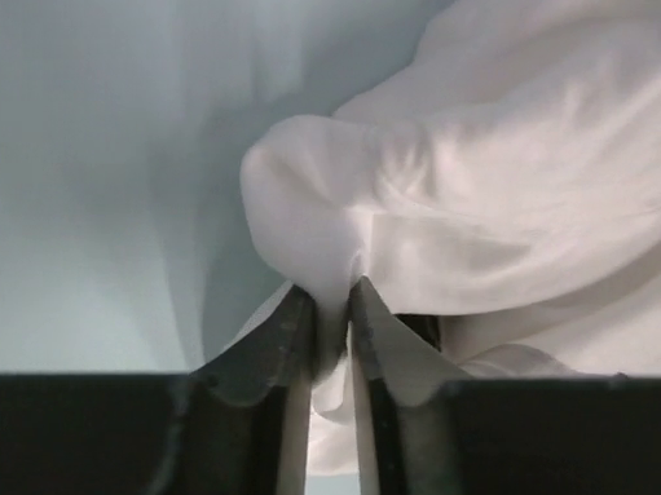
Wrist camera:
**Can you tell how far pixel <80, 122> is from the camera?
[A] 7.8 cm [B] 13.0 cm**
B

**Of the white shirt at pixel <540, 173> and pixel <494, 394>, which has the smaller depth?
[A] the white shirt at pixel <540, 173> [B] pixel <494, 394>**
B

**I want to know how far pixel <538, 328> is from the camera.
[A] 21.0 cm [B] 45.7 cm**
A

